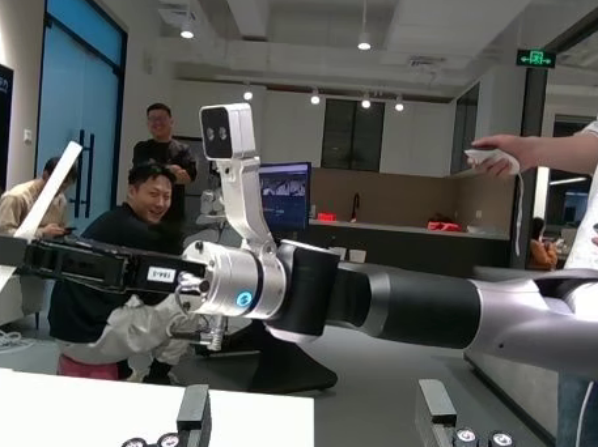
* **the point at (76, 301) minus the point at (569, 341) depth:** 4.0 ft
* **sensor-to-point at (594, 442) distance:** 3.2 ft
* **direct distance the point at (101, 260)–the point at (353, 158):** 19.3 ft
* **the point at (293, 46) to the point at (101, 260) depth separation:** 18.8 ft
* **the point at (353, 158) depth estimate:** 20.0 ft
